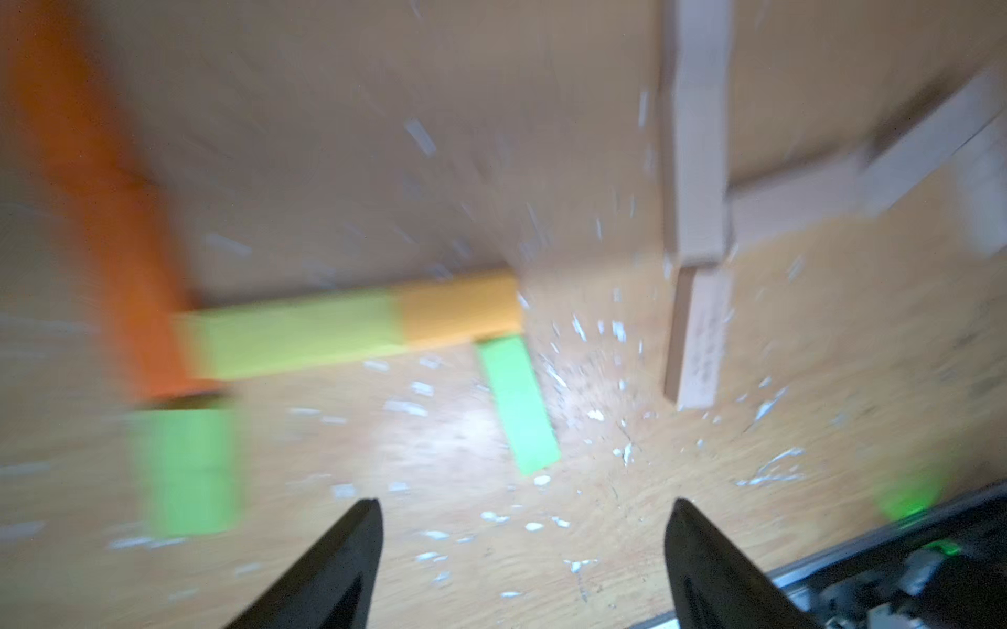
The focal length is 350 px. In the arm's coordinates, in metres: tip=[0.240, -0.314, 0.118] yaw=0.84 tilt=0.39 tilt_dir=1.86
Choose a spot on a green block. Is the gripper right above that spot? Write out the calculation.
Green block: pixel (518, 402)
Going straight down, the gripper lands at: (475, 384)
Error right in the picture ≈ 0.022 m
Error up in the picture ≈ -0.008 m
Picture right, in the arm's axes = (cos(yaw), sin(yaw)) = (cos(0.84), sin(0.84)) = (0.667, 0.745)
Picture up, in the arm's axes = (-sin(yaw), cos(yaw)) = (-0.745, 0.667)
Move = error right × picture right + error up × picture up = 0.022 × (0.667, 0.745) + (-0.008) × (-0.745, 0.667) = (0.021, 0.011) m
Goal = tip + move = (0.240, -0.314) + (0.021, 0.011) = (0.261, -0.303) m
Length of the move = √(0.021² + 0.011²) = 0.024 m
Lined up (within 0.02 m)? 0.024 ≥ 0.02, so no
